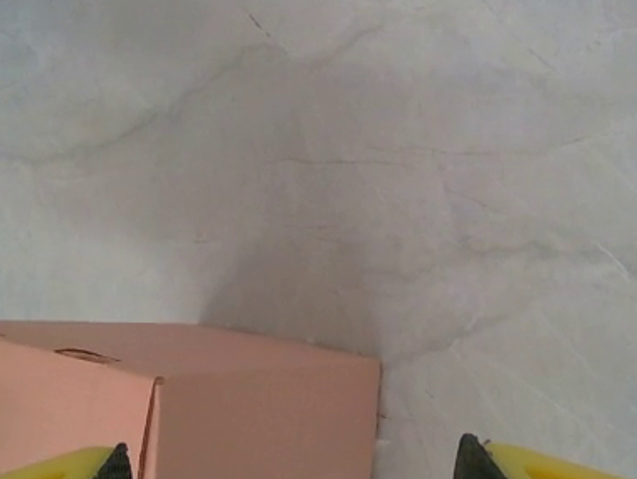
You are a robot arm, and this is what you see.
Looking at this photo, is the surface at (379, 357) farther from the camera than the surface at (160, 447)? yep
Let me know the depth of the surface at (390, 155). Give it in cm. Somewhere near 29.6 cm.
From the camera's point of view, is the surface at (405, 178) more than 40 cm away? nope
Give me the difference in range between the surface at (229, 93) and the surface at (479, 86), the first being farther. Give it in cm. By about 5.6 cm.
What distance separates the surface at (192, 232) from the camera (cm)? Roughly 34.1 cm from the viewpoint.
dist the surface at (379, 357) to the surface at (160, 447) (cm)? About 15.0 cm apart.
